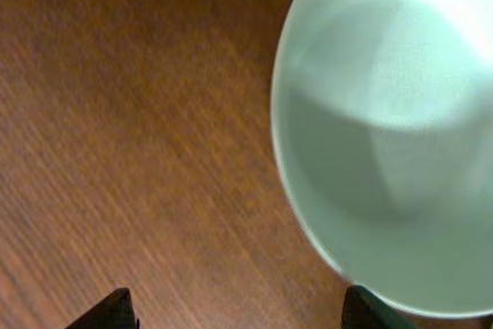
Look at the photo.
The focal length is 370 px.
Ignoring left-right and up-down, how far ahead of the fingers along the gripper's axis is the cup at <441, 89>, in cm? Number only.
7.6
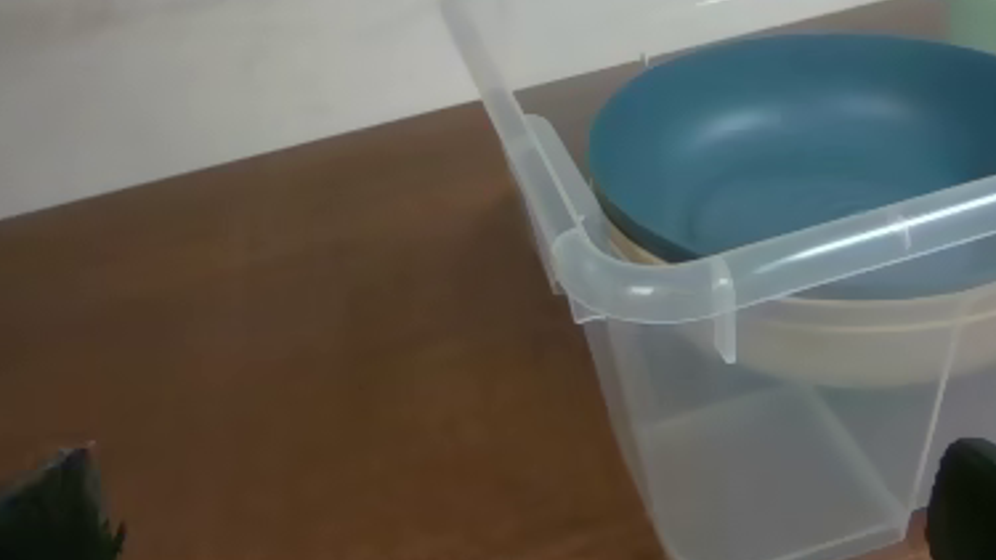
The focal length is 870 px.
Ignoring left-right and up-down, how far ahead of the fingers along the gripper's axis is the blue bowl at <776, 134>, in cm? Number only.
31.6
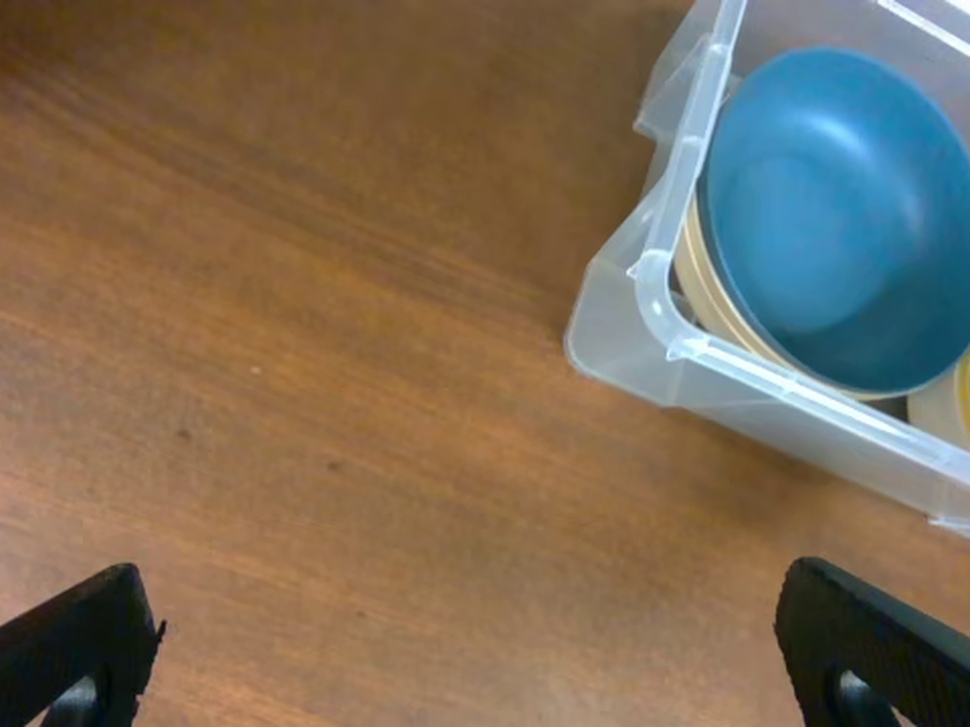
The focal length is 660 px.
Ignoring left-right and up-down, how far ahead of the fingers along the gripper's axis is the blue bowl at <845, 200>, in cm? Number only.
35.5
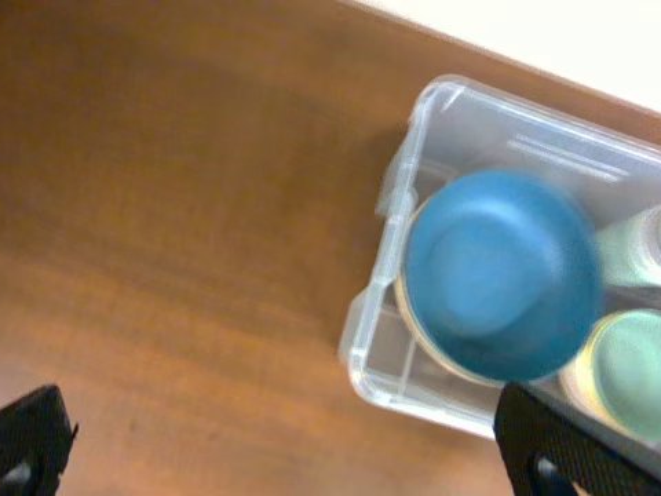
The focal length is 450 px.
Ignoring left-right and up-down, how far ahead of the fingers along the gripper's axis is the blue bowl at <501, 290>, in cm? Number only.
32.8
